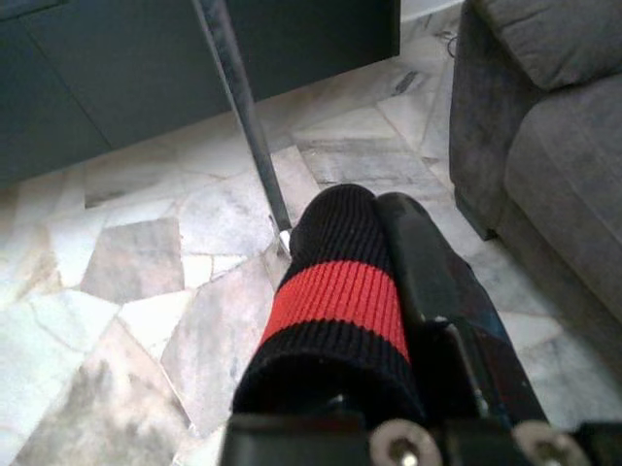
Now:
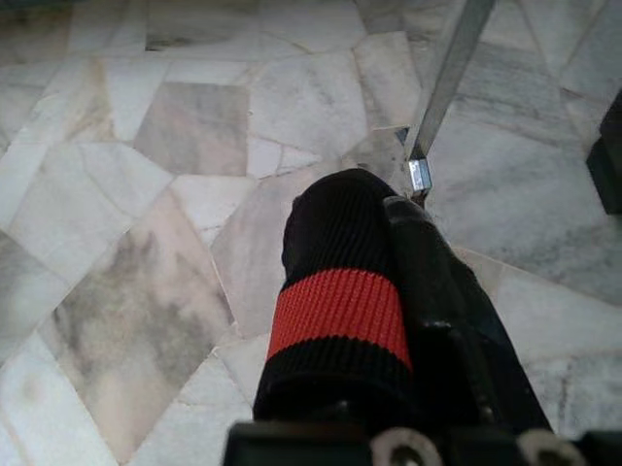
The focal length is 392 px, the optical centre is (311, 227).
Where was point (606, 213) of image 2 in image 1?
[483, 240]
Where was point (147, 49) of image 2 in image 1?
[86, 207]
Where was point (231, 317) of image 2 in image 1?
[188, 421]
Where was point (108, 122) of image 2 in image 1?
[55, 275]
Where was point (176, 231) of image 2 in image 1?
[127, 354]
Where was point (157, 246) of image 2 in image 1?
[110, 372]
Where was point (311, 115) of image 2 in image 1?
[232, 225]
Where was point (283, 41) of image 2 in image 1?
[200, 174]
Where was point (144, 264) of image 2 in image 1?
[99, 393]
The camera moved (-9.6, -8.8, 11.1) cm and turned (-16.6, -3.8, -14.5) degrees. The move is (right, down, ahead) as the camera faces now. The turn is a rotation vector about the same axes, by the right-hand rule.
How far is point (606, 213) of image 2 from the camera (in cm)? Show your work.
Match in image 1: (483, 240)
Lens distortion: small
With the camera's turn undone = (483, 240) rotated by (16.6, 3.8, 14.5) degrees = (524, 173)
Parallax in x = 524 - 606 = -82 px
Pixels from centre = 524 - 311 = 213 px
Depth = (focal length × move right - pixels from centre × move ahead) / parallax = (392 × (-9.6) - 213 × 11.1) / (-82) = (-3763.2 - 2364.3) / (-82) = -6127.5 / (-82) = 74.7 cm
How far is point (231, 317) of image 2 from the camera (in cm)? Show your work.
Match in image 1: (188, 421)
Lens distortion: small
With the camera's turn undone = (188, 421) rotated by (16.6, 3.8, 14.5) degrees = (198, 264)
Parallax in y = 264 - 317 = -53 px
Pixels from centre = 264 - 227 = 37 px
Depth = (focal length × move down - pixels from centre × move ahead) / parallax = (392 × (-8.8) - 37 × 11.1) / (-53) = (-3449.6 - 410.7) / (-53) = -3860.3 / (-53) = 72.8 cm
